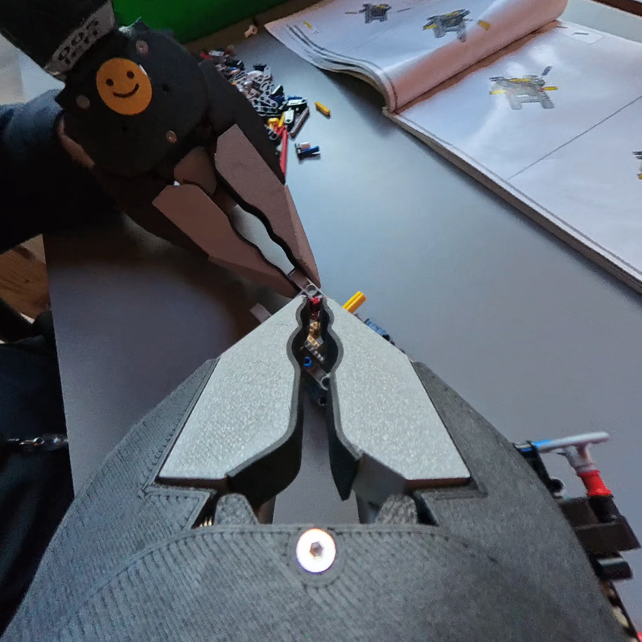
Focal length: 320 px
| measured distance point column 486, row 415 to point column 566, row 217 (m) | 0.145 |
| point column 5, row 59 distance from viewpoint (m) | 2.594 |
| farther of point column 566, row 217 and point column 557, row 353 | point column 566, row 217 |
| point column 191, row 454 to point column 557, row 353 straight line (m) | 0.198 |
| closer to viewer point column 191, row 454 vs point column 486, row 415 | point column 191, row 454 |
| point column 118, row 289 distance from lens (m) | 0.261 |
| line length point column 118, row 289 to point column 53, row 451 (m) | 0.140 |
